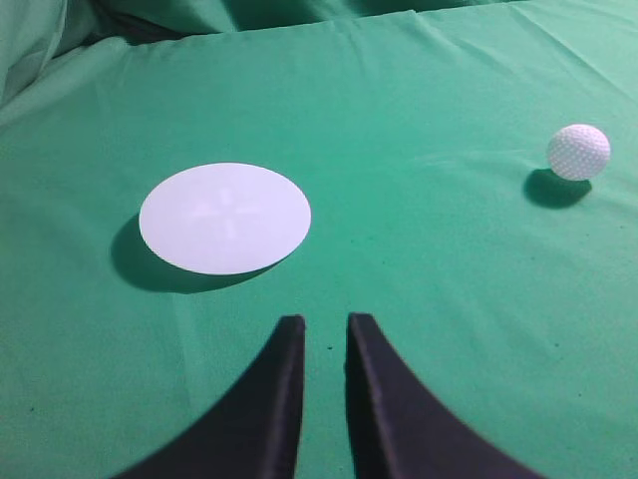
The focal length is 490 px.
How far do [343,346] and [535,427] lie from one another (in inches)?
3.67

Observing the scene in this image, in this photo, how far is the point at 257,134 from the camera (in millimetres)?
405

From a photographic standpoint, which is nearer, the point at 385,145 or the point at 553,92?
the point at 385,145

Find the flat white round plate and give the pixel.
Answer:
(224,219)

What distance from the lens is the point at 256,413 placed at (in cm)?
7.5

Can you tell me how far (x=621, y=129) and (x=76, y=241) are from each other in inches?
15.74

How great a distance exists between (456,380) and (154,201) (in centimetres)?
21.7

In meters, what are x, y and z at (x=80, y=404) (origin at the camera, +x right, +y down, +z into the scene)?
(-0.112, 0.083, 0.230)

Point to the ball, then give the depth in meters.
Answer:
[579, 153], 0.322 meters

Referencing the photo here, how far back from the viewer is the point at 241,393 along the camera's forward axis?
81 millimetres

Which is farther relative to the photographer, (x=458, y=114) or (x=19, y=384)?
(x=458, y=114)

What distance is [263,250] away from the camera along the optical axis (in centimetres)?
29.7

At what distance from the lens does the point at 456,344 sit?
24.8 centimetres

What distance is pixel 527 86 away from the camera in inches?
17.20

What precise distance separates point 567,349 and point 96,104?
426 millimetres

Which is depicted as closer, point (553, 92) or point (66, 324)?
point (66, 324)

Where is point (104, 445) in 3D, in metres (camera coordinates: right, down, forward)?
(-0.095, 0.095, 0.215)

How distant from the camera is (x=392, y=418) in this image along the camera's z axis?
76 mm

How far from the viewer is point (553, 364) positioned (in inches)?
9.37
